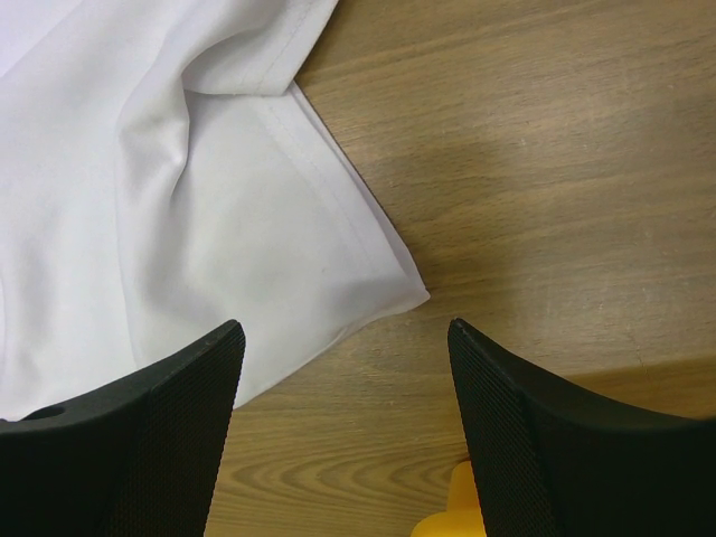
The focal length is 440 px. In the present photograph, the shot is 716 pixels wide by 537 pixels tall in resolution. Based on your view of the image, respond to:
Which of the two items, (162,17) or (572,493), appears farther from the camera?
(162,17)

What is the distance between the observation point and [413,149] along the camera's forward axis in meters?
0.184

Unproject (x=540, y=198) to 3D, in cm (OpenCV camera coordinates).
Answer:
(7.3, -2.9, 17.7)

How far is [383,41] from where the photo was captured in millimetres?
177

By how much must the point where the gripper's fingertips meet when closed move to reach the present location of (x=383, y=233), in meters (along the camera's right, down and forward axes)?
(0.016, -0.036, 0.046)

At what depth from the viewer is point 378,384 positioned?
212 mm

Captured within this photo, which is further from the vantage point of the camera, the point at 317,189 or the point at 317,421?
the point at 317,421

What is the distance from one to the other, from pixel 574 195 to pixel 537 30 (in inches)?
2.51

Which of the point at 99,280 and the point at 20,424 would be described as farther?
the point at 99,280

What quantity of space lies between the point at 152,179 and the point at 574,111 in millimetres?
190

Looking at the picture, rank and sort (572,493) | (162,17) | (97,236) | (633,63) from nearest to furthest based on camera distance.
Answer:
(572,493) < (633,63) < (162,17) < (97,236)

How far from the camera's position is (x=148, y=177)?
21.3cm

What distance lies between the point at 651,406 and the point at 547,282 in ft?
0.229

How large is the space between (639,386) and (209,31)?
0.224m

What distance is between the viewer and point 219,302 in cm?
22.2

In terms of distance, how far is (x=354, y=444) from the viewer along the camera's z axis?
223mm

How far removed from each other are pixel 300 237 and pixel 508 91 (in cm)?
10.7

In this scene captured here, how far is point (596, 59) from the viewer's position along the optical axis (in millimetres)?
161

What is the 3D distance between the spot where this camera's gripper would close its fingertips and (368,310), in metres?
0.056

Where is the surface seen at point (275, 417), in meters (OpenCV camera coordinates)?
(-0.045, 0.077, 0.231)

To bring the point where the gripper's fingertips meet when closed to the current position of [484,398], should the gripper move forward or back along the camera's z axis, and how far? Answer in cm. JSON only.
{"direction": "back", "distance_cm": 4.2}

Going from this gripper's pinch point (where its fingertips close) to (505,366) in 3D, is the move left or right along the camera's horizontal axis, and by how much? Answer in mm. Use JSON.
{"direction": "right", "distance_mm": 39}

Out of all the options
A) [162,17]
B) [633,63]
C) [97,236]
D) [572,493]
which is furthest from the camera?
[97,236]

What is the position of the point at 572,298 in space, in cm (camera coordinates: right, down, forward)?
(8.8, 1.1, 18.2)

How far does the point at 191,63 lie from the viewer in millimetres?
190

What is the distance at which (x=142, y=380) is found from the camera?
94 millimetres

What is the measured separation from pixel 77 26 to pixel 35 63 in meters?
0.032
